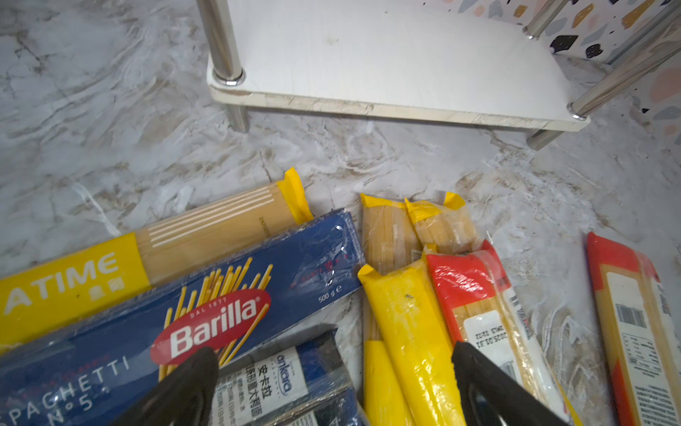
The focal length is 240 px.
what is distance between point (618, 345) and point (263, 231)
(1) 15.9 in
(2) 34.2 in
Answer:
(1)
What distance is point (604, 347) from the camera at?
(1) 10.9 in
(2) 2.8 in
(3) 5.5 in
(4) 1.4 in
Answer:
(1)
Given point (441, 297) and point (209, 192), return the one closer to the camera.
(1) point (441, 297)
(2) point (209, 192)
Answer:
(1)
